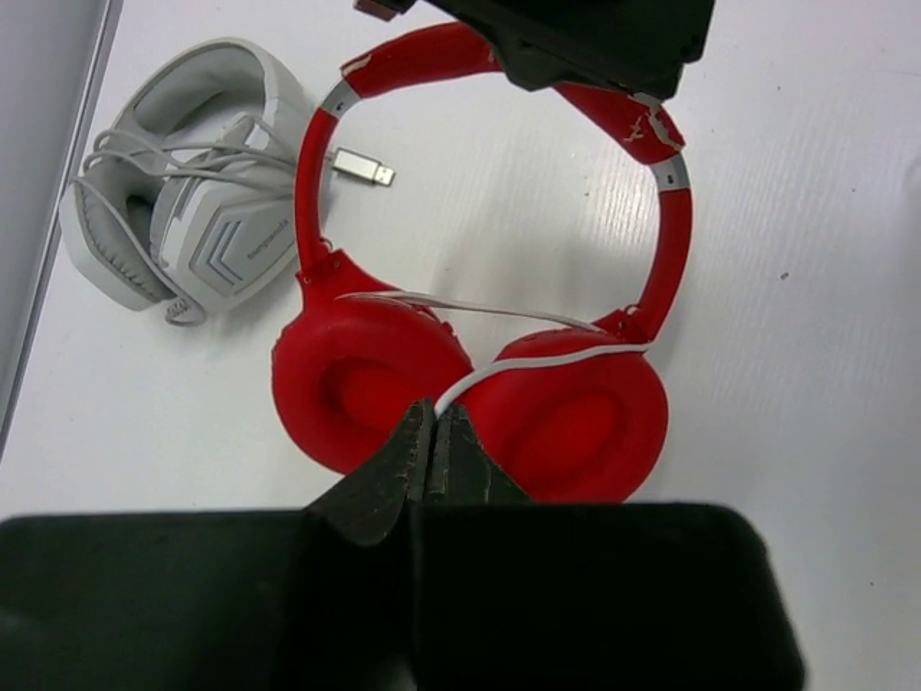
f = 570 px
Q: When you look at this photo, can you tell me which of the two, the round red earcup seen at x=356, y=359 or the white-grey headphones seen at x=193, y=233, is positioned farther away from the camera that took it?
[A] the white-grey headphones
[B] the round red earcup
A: [A]
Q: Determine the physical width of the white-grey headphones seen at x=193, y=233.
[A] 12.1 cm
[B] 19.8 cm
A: [B]
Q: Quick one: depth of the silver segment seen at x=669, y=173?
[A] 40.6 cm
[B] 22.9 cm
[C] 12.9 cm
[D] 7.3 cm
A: [B]
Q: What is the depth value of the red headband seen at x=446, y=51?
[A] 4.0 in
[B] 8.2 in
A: [B]
